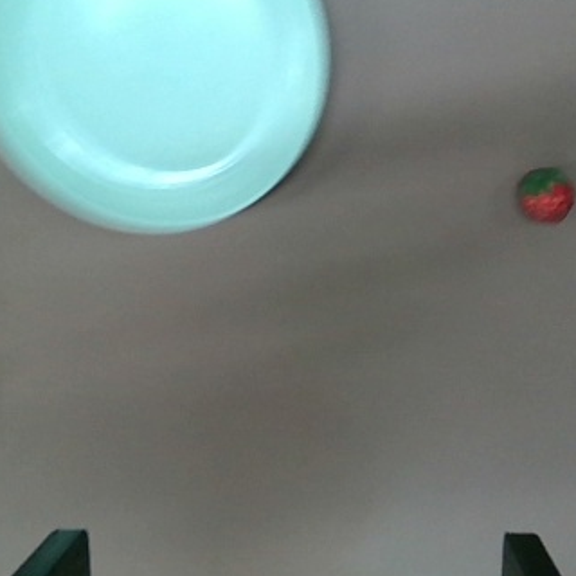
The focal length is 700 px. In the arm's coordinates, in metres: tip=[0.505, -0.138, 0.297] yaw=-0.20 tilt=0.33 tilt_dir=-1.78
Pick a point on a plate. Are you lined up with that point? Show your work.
Plate: at (143, 33)
Where the gripper would land: (323, 191)
Offset right in the image ≈ -0.100 m
Offset up in the image ≈ 0.096 m
Image right, in the arm's axes = (cos(yaw), sin(yaw)) = (cos(-0.20), sin(-0.20)) = (0.980, -0.199)
Image up, in the arm's axes = (-sin(yaw), cos(yaw)) = (0.199, 0.980)
Move = offset right * image right + offset up * image up = -0.100 * (0.980, -0.199) + 0.096 * (0.199, 0.980) = (-0.079, 0.114) m
New position = tip + move = (0.505, -0.138) + (-0.079, 0.114) = (0.426, -0.024) m
Length of the move = sqrt((-0.079)^2 + 0.114^2) = 0.139 m
Lined up (within 0.02 m)? 0.139 >= 0.02, so no
